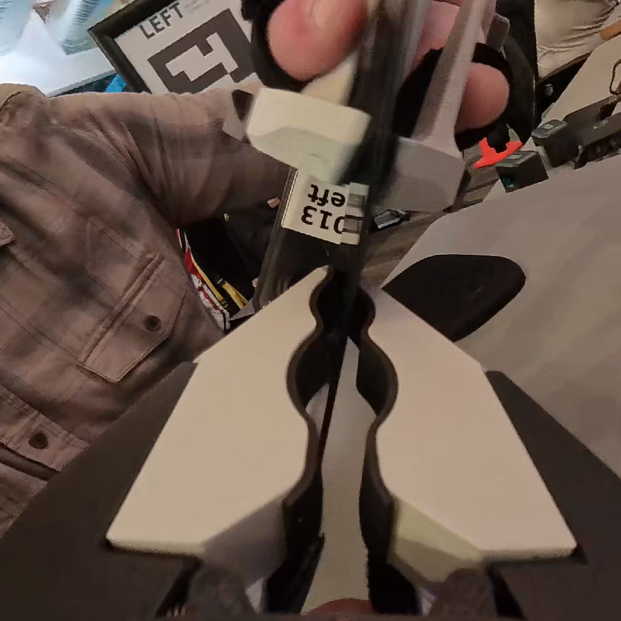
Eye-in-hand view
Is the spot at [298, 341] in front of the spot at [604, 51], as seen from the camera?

yep

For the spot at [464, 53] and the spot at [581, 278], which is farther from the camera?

the spot at [581, 278]

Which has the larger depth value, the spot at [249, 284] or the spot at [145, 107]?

the spot at [249, 284]

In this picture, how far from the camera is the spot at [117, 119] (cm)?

42.6cm

